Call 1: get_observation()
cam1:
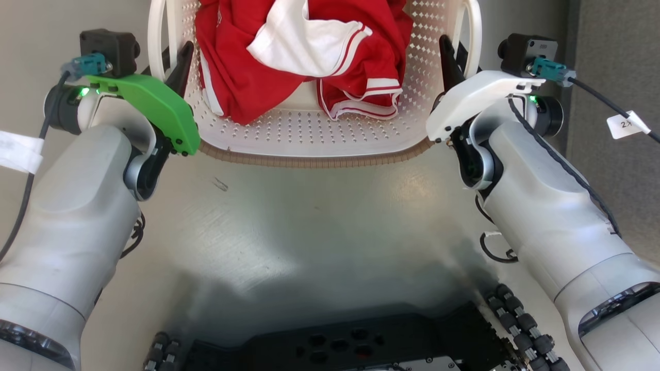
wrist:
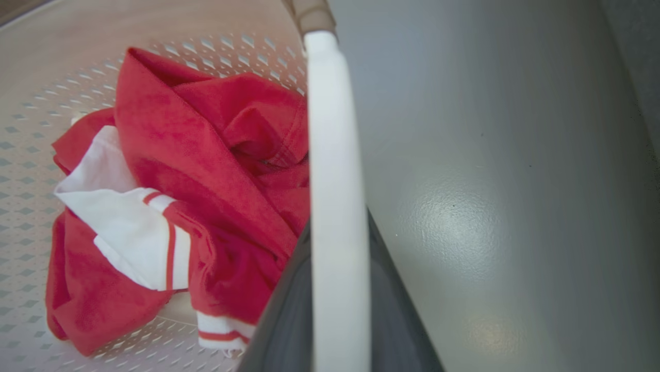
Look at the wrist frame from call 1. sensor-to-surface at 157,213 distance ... 14.0 cm
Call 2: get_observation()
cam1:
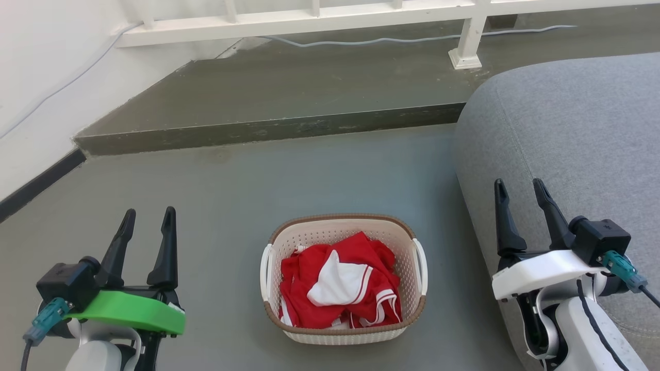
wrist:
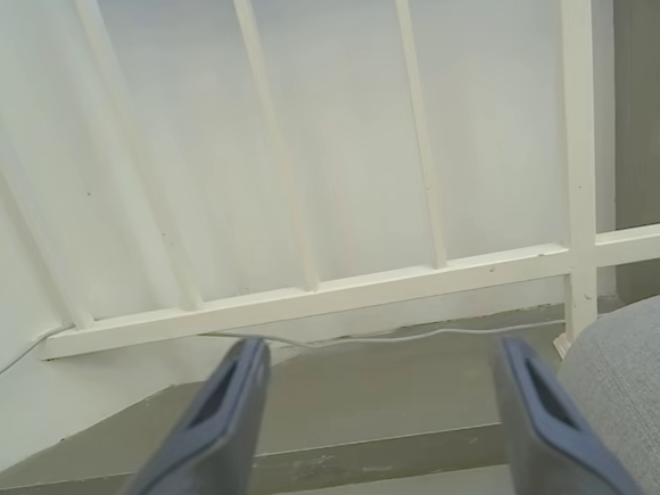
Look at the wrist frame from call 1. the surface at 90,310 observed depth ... 17.5 cm
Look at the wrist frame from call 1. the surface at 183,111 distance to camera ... 14.6 cm
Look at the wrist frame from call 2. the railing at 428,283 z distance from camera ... 80.6 cm
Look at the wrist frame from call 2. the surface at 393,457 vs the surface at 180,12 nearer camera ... the surface at 393,457
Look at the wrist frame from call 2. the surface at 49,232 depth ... 87.4 cm
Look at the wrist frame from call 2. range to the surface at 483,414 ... 74.6 cm
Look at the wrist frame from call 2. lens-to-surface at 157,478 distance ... 7.5 cm
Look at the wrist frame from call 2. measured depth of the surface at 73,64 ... 89.8 cm
